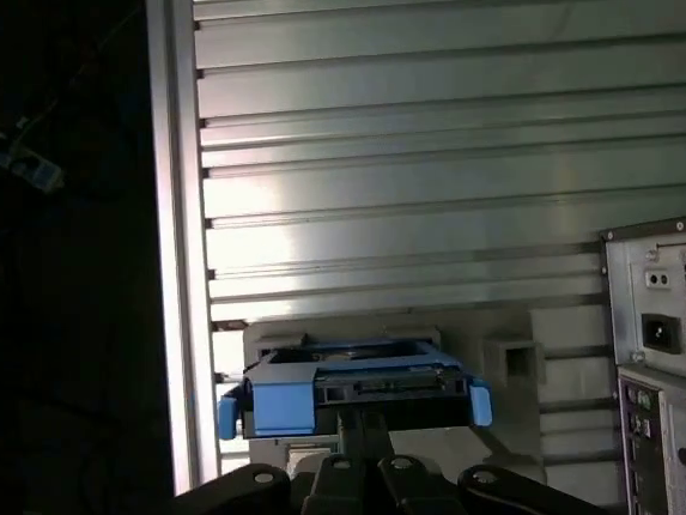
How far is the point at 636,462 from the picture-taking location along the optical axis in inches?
13.39

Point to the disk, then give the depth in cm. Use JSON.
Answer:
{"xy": [396, 387], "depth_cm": 20.9}

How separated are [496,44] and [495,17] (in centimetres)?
2.2

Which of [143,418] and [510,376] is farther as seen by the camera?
[143,418]

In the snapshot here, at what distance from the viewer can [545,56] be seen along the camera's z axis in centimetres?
37.3

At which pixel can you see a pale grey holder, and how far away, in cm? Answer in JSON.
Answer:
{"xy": [510, 361], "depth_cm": 34.1}

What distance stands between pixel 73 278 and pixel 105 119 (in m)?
0.416

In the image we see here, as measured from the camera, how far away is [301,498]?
10.7 cm

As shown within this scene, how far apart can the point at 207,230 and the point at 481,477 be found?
298mm

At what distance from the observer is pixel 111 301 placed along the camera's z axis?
1176 millimetres

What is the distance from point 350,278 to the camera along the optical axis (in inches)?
14.36

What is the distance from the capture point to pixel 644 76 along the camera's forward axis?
1.226 ft

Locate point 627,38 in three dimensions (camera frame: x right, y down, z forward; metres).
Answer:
(0.225, -0.172, 0.374)

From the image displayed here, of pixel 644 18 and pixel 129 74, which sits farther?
pixel 129 74

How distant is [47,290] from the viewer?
1.171 meters

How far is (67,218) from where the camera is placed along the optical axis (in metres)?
1.178

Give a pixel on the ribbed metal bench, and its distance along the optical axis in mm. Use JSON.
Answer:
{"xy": [425, 140], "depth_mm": 369}

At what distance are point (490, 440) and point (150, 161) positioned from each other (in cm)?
110.0

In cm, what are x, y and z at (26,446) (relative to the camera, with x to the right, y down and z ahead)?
(-79.9, 47.7, 116.4)

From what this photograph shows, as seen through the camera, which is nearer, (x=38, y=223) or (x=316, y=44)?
(x=316, y=44)
